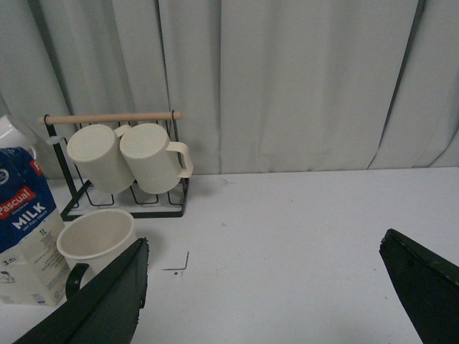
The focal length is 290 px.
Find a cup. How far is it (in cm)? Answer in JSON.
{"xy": [148, 152], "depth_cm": 42.7}
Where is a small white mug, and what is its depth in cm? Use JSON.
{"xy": [99, 236], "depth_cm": 41.0}
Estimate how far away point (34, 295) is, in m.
0.371
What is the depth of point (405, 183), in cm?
61.0
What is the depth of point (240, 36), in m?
0.474
